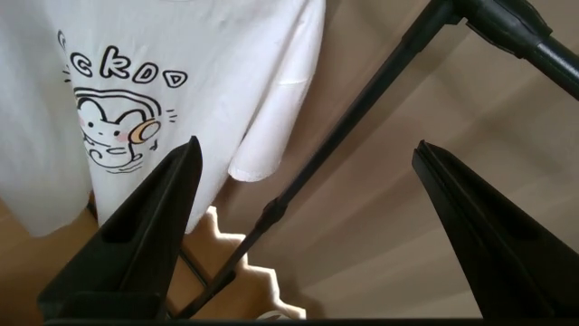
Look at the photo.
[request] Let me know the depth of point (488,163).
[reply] Roughly 51.8 centimeters from the viewpoint.
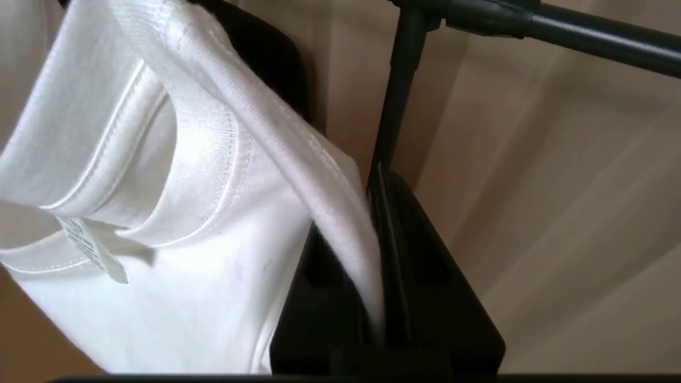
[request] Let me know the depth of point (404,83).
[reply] Roughly 27.2 centimeters from the viewpoint.
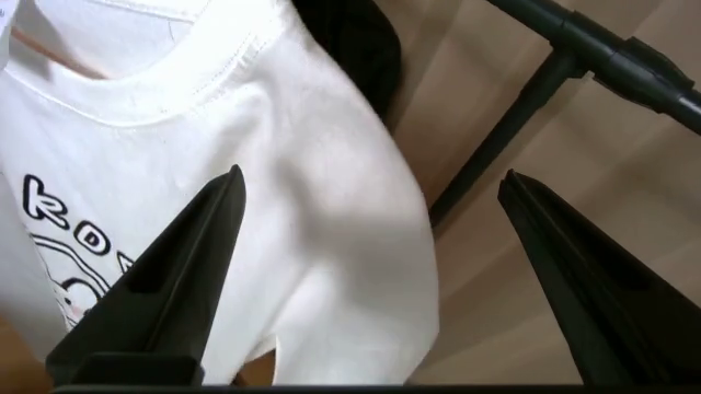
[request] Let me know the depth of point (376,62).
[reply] Roughly 52.0 centimeters from the viewpoint.
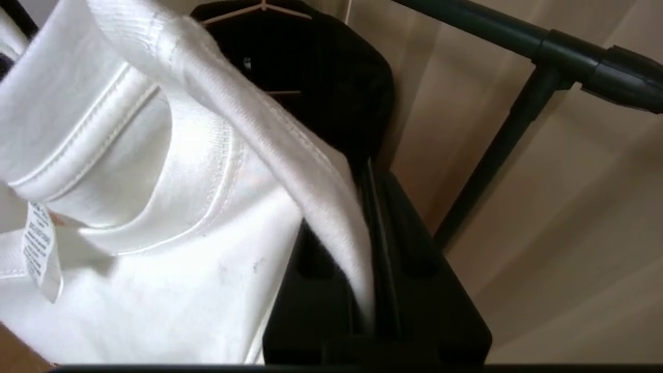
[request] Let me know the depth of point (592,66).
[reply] Roughly 23.3 centimeters from the viewpoint.
